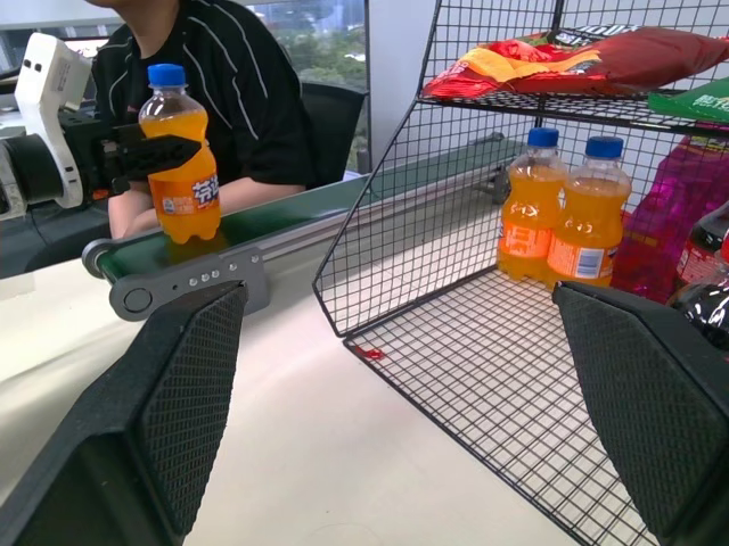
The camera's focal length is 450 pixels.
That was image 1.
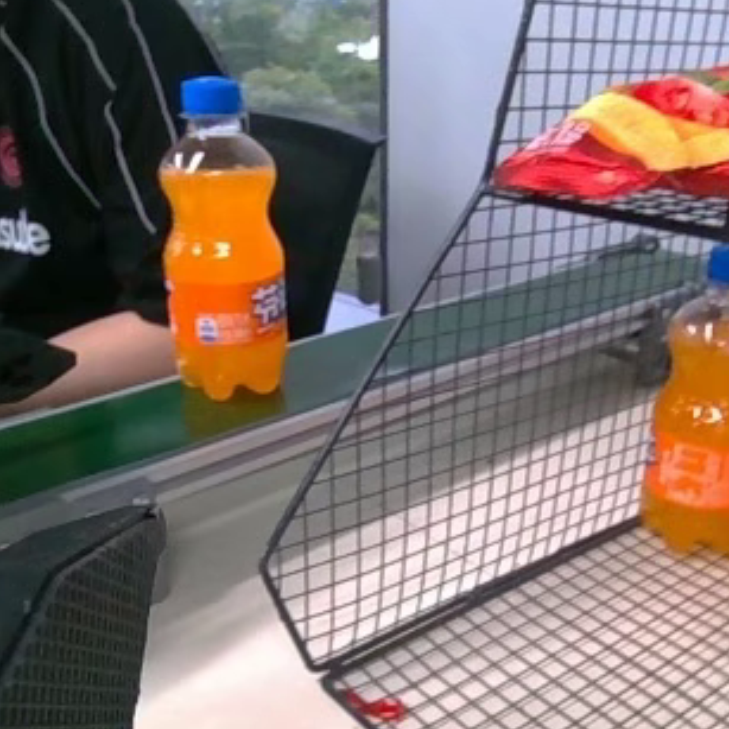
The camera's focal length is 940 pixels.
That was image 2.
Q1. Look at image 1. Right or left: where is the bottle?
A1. right

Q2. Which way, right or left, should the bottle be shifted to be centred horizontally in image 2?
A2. right

